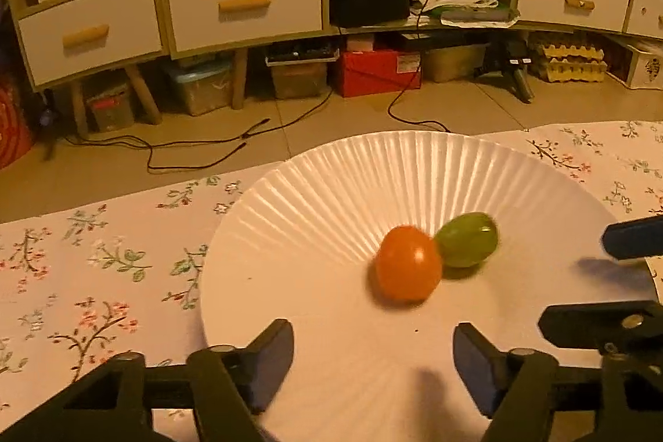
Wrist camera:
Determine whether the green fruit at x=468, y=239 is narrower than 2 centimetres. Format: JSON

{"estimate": false}

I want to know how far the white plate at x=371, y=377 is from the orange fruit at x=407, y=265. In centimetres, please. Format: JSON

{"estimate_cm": 5.7}

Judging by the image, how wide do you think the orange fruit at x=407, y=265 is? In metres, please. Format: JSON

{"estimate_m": 0.033}

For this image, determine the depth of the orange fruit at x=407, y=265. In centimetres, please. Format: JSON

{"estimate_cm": 20.3}

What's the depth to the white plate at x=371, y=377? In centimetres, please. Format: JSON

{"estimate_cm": 17.3}

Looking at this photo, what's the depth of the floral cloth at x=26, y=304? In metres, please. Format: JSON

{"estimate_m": 0.199}

